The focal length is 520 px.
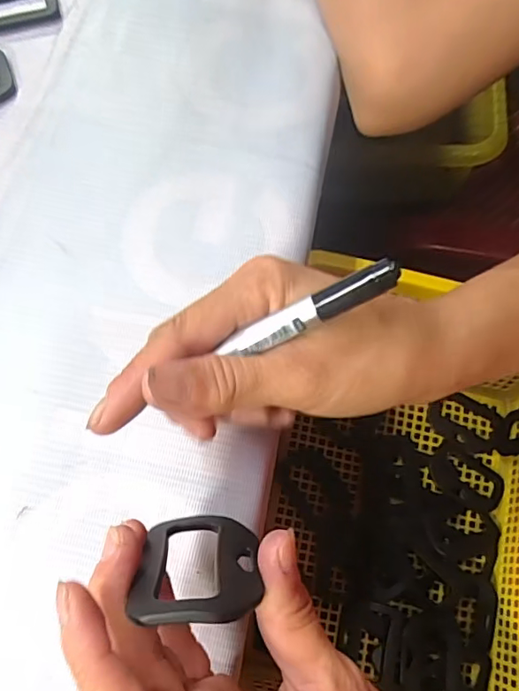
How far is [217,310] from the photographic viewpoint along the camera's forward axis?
7.27 inches

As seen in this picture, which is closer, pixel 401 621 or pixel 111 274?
pixel 111 274

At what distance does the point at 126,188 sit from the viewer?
303 millimetres

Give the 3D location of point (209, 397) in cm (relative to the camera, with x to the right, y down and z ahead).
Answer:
(-1.8, 1.9, 17.0)

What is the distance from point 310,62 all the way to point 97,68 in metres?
0.129

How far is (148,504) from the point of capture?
0.730 ft

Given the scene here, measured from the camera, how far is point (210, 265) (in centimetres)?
28.1

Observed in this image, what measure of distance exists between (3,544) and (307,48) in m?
0.334

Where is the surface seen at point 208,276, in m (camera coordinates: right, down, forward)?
(-0.029, -0.032, 0.278)

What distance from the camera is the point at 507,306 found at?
21.2cm

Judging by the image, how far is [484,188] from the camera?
0.617 meters

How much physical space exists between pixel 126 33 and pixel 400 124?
0.577 ft

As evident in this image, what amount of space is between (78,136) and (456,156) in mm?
361

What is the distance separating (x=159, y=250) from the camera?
0.931 feet

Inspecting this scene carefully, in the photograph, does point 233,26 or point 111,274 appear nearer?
point 111,274

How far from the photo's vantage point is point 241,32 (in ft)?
1.174

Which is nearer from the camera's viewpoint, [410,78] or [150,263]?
[150,263]

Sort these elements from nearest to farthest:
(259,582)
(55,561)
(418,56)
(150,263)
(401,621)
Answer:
1. (259,582)
2. (55,561)
3. (150,263)
4. (418,56)
5. (401,621)

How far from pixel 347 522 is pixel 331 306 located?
272 mm

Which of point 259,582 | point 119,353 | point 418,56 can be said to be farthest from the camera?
point 418,56

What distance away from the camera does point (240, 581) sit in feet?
0.501

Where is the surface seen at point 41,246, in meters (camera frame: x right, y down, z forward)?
(-0.116, -0.048, 0.278)

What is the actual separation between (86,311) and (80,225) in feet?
0.167
